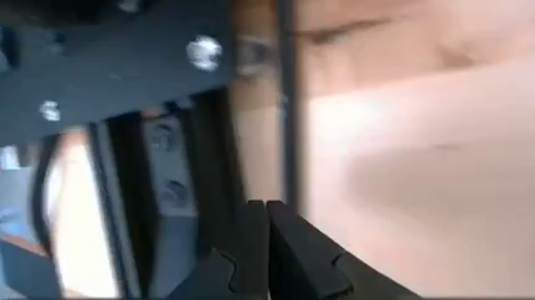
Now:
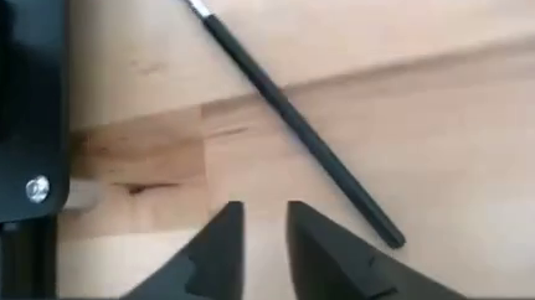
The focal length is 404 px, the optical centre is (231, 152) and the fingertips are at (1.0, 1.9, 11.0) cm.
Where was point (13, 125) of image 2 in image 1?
out of view
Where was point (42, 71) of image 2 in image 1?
out of view
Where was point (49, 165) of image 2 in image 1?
[210, 25]
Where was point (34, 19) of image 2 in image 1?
out of view
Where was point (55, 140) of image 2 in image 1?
out of view
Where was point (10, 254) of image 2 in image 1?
[189, 134]
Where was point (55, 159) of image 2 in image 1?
[215, 17]
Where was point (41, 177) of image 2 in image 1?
[205, 39]
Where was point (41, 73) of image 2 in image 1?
out of view
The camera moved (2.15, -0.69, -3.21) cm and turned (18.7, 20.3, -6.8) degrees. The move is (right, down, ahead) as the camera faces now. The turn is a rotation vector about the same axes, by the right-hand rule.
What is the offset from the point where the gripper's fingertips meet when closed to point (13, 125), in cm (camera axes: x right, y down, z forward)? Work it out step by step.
Same point in image 1: out of view, so can't triangulate
Estimated depth ≈ 15.0 cm
Right of the camera = (x - centre x) · depth / focal length = (13 - 231) · 15.0 / 404 = -8.1 cm
Down from the camera = (y - centre y) · depth / focal length = (125 - 152) · 15.0 / 404 = -1.0 cm
Offset = (right, down, depth) - fingertips = (-8.1, -1.0, 15.0) - (1.0, 1.9, 11.0) = (-9.1, -2.9, 4.0) cm
Between the fingers? no
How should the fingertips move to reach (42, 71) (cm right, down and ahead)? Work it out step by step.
Same point in image 1: out of view, so can't triangulate
Estimated depth ≈ 15.1 cm
Right of the camera = (x - centre x) · depth / focal length = (42 - 231) · 15.1 / 404 = -7.1 cm
Down from the camera = (y - centre y) · depth / focal length = (71 - 152) · 15.1 / 404 = -3.0 cm
Offset = (right, down, depth) - fingertips = (-7.1, -3.0, 15.1) - (1.0, 1.9, 11.0) = (-8.1, -4.9, 4.1) cm
Between the fingers? no
